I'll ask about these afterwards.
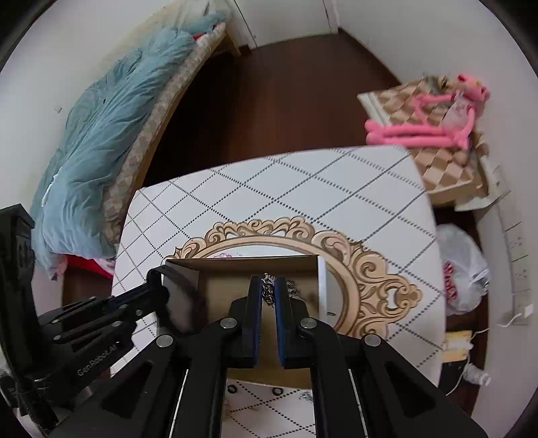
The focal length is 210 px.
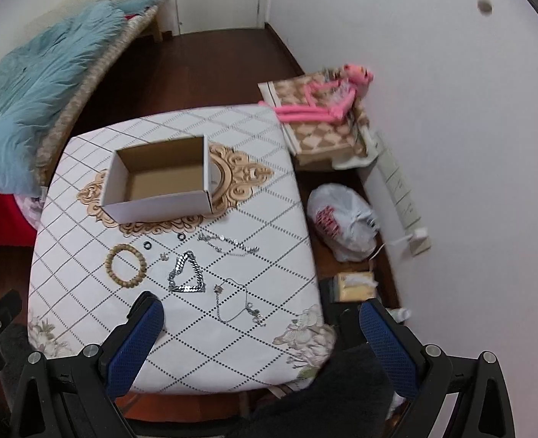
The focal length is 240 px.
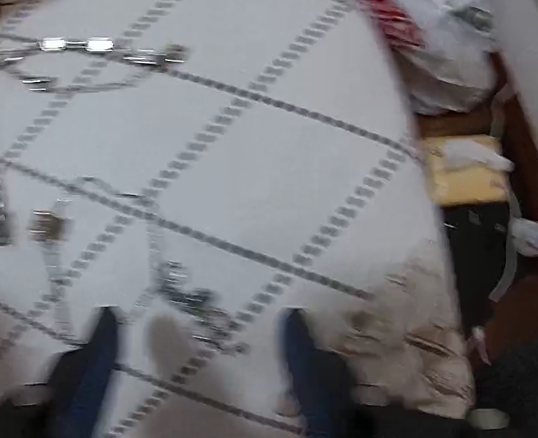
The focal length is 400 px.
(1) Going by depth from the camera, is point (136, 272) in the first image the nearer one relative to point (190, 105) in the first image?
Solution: yes
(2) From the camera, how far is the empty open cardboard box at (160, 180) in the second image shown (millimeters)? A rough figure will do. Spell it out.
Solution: four hundred nine millimetres
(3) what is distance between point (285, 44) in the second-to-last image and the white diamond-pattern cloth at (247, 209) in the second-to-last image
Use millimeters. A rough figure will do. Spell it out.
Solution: one thousand seven hundred eighty-five millimetres
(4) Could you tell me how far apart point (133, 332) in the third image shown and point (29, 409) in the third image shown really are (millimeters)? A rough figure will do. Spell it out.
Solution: seventy-five millimetres
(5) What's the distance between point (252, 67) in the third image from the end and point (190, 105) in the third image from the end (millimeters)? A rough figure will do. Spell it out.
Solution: six hundred five millimetres
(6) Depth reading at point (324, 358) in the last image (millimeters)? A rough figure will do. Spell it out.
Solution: ninety-five millimetres
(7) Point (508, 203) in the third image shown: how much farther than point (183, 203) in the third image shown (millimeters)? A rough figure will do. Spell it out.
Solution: four hundred thirty-one millimetres
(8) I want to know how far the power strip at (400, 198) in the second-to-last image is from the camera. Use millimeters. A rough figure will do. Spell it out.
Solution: six hundred eighty-nine millimetres
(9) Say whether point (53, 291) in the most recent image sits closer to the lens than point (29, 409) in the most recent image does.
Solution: no
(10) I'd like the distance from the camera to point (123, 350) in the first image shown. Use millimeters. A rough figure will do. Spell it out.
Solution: eighty-seven millimetres
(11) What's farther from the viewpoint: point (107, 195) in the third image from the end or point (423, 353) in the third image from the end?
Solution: point (107, 195) in the third image from the end
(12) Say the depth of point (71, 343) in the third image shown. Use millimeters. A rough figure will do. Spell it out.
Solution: one hundred thirty-eight millimetres
